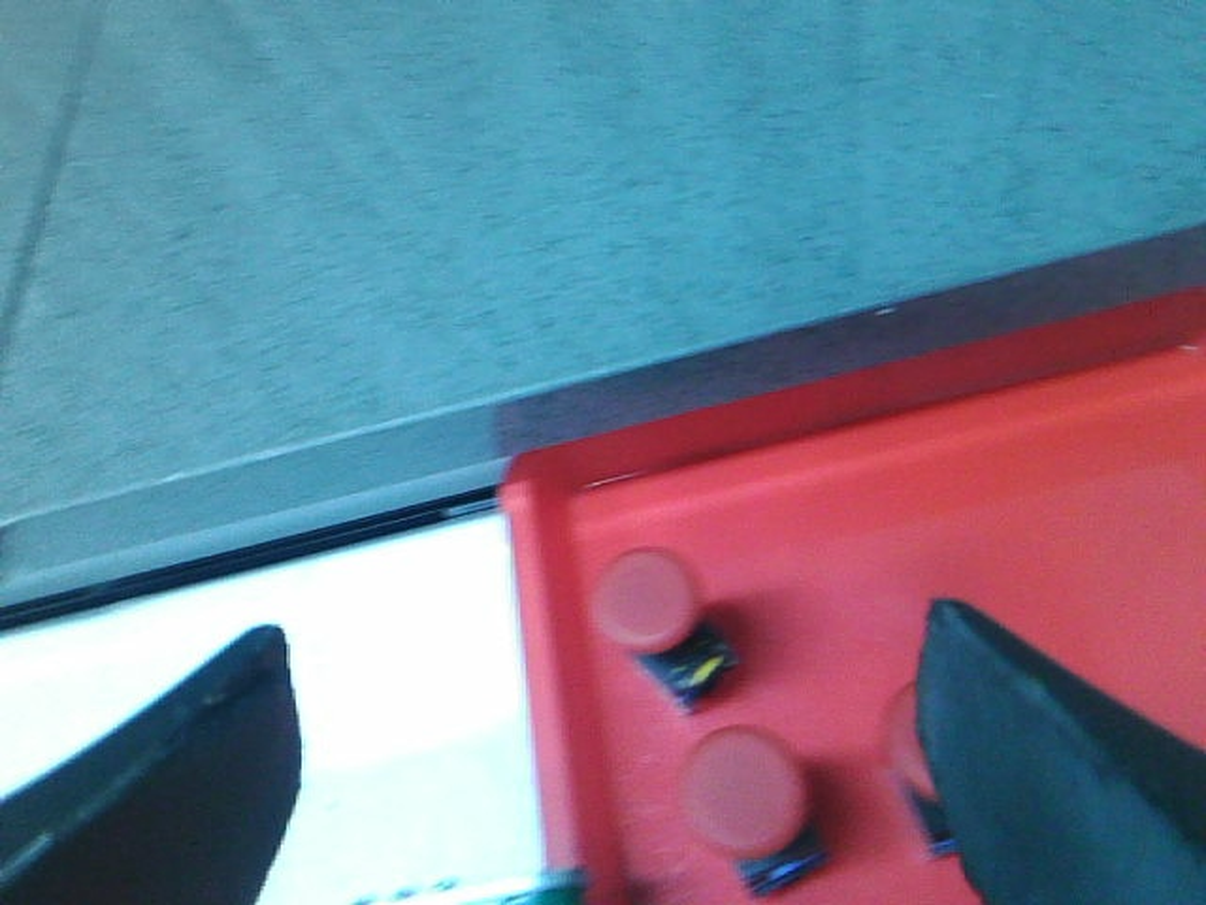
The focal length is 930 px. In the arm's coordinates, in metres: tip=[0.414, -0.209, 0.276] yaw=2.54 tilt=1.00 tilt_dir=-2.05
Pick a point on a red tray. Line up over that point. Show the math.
Red tray: pixel (1041, 500)
Spot straight below the gripper: below the picture
Offset right in the picture ≈ 0.129 m
Offset up in the picture ≈ 0.158 m
Picture right, in the arm's axes = (cos(yaw), sin(yaw)) = (cos(2.54), sin(2.54)) = (-0.824, 0.566)
Picture up, in the arm's axes = (-sin(yaw), cos(yaw)) = (-0.566, -0.824)
Move = offset right · picture right + offset up · picture up = 0.129 · (-0.824, 0.566) + 0.158 · (-0.566, -0.824) = (-0.196, -0.057) m
Target = tip + move = (0.414, -0.209) + (-0.196, -0.057) = (0.218, -0.266) m
Distance to move = √((-0.196)² + (-0.057)²) = 0.204 m
Lined up to begin with (within 0.02 m)? 0.204 ≥ 0.02, so no
